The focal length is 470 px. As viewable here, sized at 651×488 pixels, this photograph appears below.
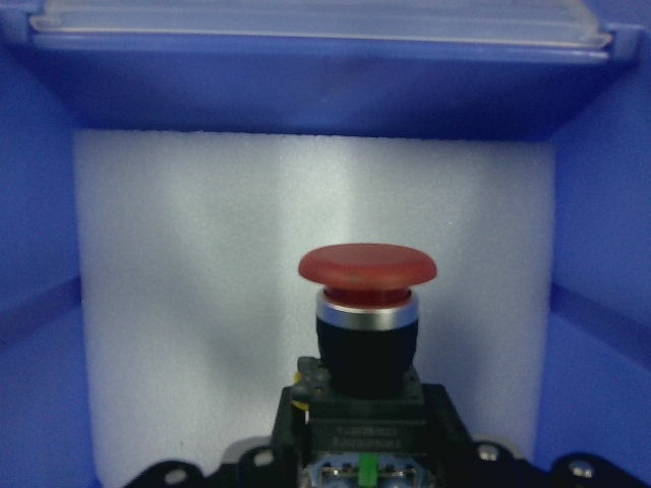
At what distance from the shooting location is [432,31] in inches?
5.21

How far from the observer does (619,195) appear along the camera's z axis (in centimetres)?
14.4

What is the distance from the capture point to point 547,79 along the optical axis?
0.472 feet

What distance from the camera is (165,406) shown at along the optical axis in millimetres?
187

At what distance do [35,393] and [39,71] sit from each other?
100 millimetres

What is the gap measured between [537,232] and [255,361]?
0.395 feet

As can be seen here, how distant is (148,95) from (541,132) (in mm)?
139

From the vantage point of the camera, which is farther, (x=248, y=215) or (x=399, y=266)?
(x=248, y=215)

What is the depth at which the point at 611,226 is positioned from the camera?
0.15 metres

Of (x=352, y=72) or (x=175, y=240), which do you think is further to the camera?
(x=175, y=240)

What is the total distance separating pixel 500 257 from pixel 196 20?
0.13m

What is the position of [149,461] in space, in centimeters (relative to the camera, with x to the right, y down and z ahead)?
(-7.4, 8.9, 19.0)

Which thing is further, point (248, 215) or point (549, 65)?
point (248, 215)

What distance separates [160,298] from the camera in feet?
0.59

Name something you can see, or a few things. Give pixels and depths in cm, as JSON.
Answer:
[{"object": "red button", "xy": [366, 306], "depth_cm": 13.6}]

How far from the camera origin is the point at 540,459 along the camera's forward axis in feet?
0.62

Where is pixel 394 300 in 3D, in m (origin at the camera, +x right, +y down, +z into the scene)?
(0.019, 0.018, 0.140)

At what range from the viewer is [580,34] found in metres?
0.14
